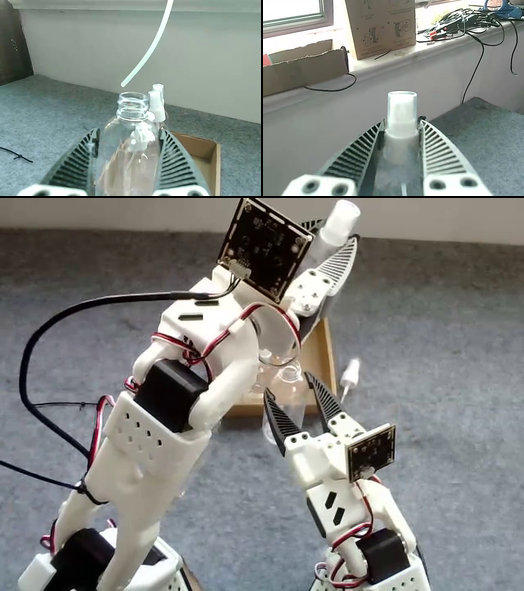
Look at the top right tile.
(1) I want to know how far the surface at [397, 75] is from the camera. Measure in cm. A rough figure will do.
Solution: 49 centimeters
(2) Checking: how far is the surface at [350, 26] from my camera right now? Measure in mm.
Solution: 422 millimeters
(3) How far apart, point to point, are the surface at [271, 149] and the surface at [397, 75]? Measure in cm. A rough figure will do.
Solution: 33 centimeters
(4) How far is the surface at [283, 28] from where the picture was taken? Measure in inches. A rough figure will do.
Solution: 28 inches
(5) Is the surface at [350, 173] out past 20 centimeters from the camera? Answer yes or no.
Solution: no
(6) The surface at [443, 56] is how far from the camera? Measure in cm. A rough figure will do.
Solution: 55 centimeters
